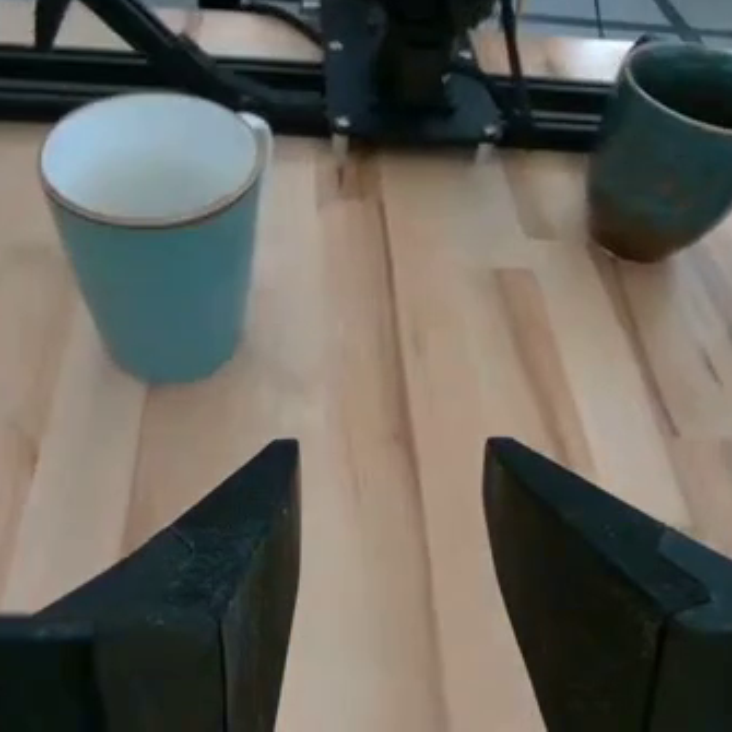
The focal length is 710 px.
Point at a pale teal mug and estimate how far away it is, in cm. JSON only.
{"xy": [156, 160], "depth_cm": 30.3}
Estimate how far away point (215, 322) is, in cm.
34.8
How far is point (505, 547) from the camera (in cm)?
9.5
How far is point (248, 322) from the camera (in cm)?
40.5
